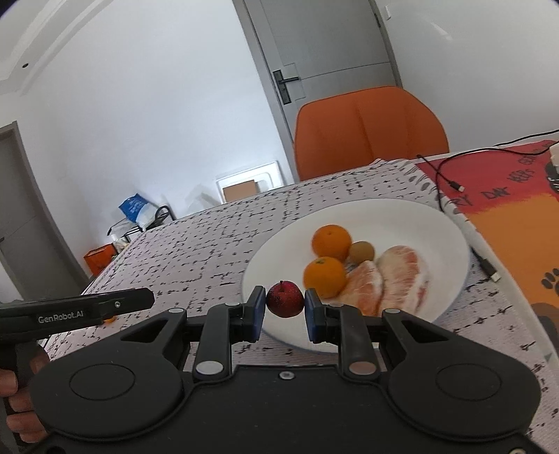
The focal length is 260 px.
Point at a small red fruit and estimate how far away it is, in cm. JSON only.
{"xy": [284, 298], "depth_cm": 12.5}
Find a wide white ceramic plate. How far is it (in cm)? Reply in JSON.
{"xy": [387, 222], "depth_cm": 27.3}
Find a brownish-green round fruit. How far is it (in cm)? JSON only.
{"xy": [362, 251], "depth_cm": 24.3}
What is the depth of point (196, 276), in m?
0.341
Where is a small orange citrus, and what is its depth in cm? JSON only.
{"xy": [325, 273], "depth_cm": 22.0}
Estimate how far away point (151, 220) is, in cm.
180.4
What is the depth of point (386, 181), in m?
0.414
